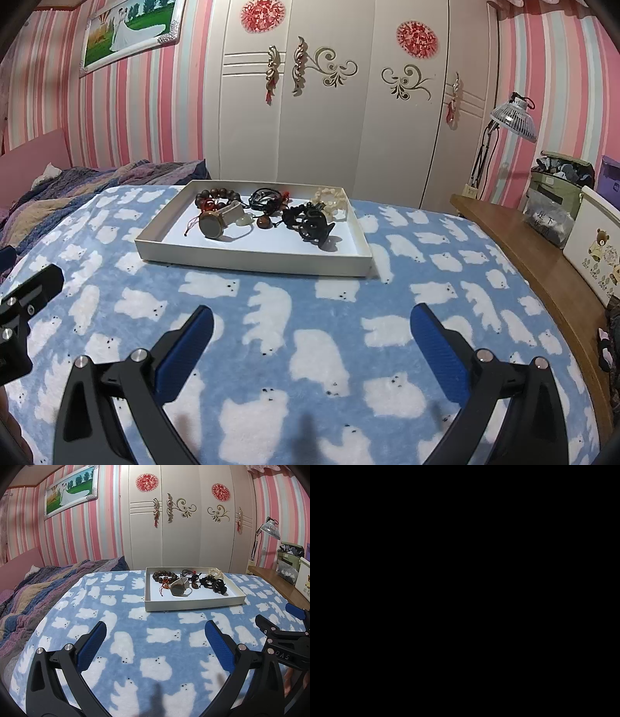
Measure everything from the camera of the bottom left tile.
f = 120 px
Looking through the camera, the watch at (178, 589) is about 36.5 centimetres away.
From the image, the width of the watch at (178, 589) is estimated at 4.5 centimetres.
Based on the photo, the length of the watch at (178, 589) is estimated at 6.7 centimetres.
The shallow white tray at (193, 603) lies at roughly 30.8 centimetres from the camera.
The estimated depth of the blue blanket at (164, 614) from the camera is 31.0 centimetres.
